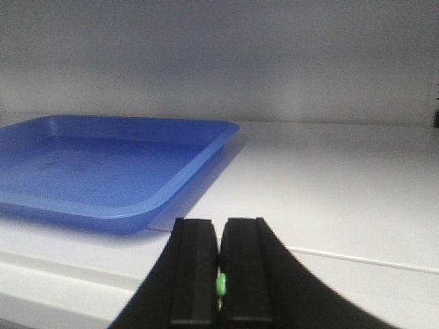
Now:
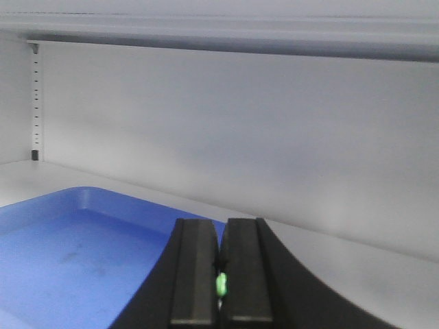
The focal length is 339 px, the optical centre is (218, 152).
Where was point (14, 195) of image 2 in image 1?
out of view
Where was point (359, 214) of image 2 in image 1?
[315, 97]
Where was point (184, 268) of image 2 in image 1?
on the gripper
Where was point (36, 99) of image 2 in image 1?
out of view
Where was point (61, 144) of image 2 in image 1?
[19, 91]
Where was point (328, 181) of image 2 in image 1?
[283, 71]
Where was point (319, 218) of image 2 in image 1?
[281, 109]
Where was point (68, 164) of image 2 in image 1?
[31, 109]
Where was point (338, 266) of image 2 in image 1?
[299, 138]
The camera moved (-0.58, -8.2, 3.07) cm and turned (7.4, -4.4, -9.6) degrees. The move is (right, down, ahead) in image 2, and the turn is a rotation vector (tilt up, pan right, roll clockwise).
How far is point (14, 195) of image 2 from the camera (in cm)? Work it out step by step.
Match in image 1: out of view, so can't triangulate
Depth: about 56.9 cm
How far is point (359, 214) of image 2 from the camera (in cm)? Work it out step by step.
Match in image 1: (315, 97)
Lens distortion: small
Without the rotation = (315, 97) rotated by (-7.4, 4.4, 9.6) degrees = (347, 160)
Shift in y = 160 - 214 = -54 px
Pixels from centre = 160 - 152 = 8 px
Depth = (focal length * move down - pixels from centre * move ahead) / shift = (339 * (-8.2) - 8 * 3.07) / (-54) = (-2779.8 - 24.56) / (-54) = -2804.36 / (-54) = 51.9 cm
